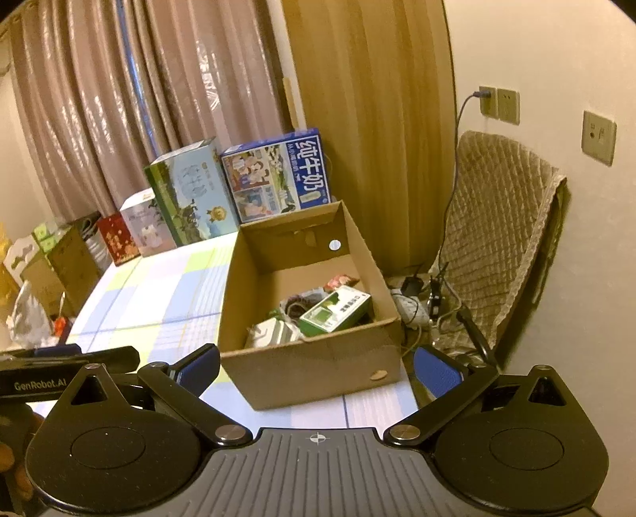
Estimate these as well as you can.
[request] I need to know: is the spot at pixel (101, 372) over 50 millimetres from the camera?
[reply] yep
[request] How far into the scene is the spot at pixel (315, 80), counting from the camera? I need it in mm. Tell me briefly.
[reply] Close to 706 millimetres.
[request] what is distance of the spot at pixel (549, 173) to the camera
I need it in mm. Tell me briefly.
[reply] The depth is 446 millimetres.
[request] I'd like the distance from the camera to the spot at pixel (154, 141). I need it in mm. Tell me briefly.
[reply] Looks like 1372 millimetres.
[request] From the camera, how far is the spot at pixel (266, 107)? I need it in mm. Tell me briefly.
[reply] About 1411 millimetres from the camera.
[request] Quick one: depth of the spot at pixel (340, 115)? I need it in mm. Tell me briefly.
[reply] 775 millimetres, roughly.
